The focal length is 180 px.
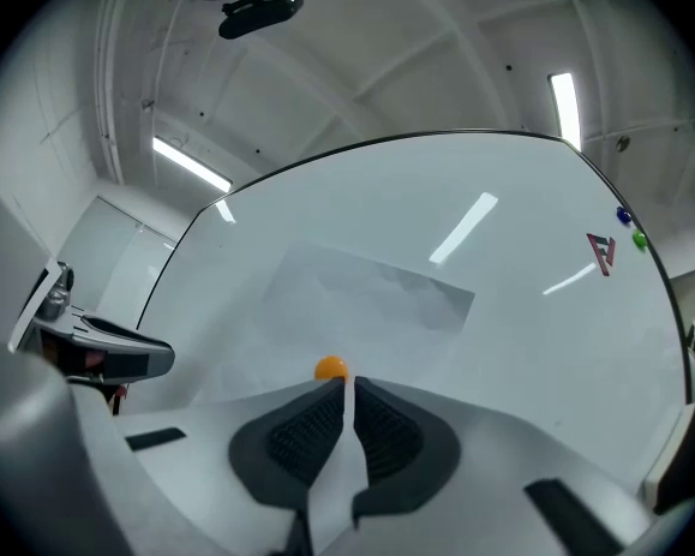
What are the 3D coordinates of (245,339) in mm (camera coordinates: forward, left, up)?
(194, 123, -73)

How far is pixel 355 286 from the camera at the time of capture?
183mm

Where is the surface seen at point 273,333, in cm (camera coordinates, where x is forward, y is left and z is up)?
(18.6, 8.2, -6.0)

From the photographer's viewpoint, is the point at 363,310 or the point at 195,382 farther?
the point at 195,382

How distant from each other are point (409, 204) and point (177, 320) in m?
0.471

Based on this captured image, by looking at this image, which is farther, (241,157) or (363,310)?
(241,157)

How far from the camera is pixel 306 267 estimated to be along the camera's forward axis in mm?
221

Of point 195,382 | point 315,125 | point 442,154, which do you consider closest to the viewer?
point 195,382

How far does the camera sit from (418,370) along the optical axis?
4.95 inches

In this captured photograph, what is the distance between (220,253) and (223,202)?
13.50 inches

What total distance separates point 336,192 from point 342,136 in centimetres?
259.6

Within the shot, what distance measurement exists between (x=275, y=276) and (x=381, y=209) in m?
0.167

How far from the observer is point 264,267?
0.824 feet

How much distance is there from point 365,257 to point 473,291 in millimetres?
113

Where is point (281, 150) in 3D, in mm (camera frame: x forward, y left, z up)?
(2415, 1011, 1982)

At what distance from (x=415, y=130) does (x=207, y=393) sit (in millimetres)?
2958

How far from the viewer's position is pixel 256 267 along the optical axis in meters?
0.259

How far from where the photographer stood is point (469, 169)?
22.5cm

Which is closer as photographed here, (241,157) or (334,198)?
(334,198)

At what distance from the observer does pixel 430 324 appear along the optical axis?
0.141 metres

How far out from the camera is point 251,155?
242.4cm

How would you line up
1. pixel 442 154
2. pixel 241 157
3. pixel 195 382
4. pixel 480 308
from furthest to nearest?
pixel 241 157
pixel 442 154
pixel 195 382
pixel 480 308

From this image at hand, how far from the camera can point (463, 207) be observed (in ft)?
0.630
